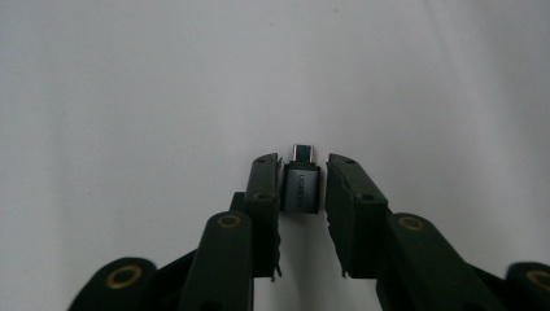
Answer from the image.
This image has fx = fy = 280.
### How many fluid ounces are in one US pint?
There are 16 US fluid ounces in one US pint.

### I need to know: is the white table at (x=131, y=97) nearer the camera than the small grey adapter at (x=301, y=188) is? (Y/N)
N.

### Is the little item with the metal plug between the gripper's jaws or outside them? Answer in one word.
Between

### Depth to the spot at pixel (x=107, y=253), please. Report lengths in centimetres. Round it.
I'd say 11 centimetres.

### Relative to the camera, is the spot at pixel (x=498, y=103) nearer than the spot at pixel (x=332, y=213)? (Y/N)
N.

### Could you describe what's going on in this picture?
A dark two-fingered gripper reaches in from the bottom of the view, with its jaws on either side of a small grey and black adapter that has a metal plug. The surface behind it is plain, pale and otherwise almost empty.

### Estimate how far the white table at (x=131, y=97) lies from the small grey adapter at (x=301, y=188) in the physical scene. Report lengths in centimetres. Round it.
Looks like 9 centimetres.

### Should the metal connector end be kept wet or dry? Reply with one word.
Dry

